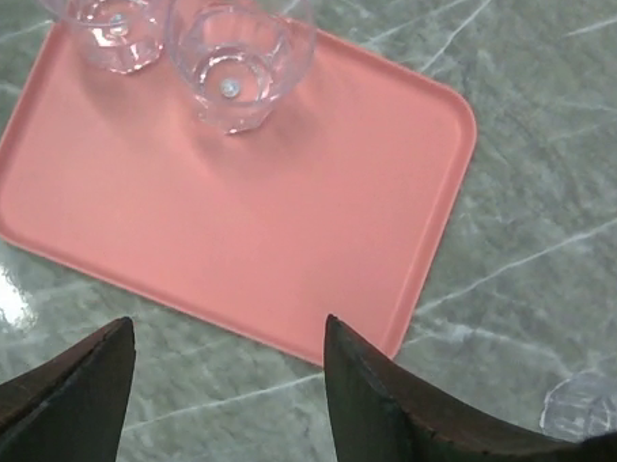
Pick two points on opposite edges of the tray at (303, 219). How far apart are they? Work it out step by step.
Physical size ≈ 30.8 cm
Edge pixels: (26, 83), (438, 244)
Size in the image = √((438 − 26)² + (244 − 83)²) = 442 px
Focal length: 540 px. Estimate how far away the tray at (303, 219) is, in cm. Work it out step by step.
Depth = focal length × physical size ÷ size in the image = 540 × 30.8 ÷ 442 = 37.6 cm
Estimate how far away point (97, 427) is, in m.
0.113
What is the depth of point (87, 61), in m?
0.373
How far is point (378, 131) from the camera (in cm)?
39.0
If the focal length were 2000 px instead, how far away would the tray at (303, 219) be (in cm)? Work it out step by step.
Depth = focal length × physical size ÷ size in the image = 2000 × 30.8 ÷ 442 = 139.4 cm
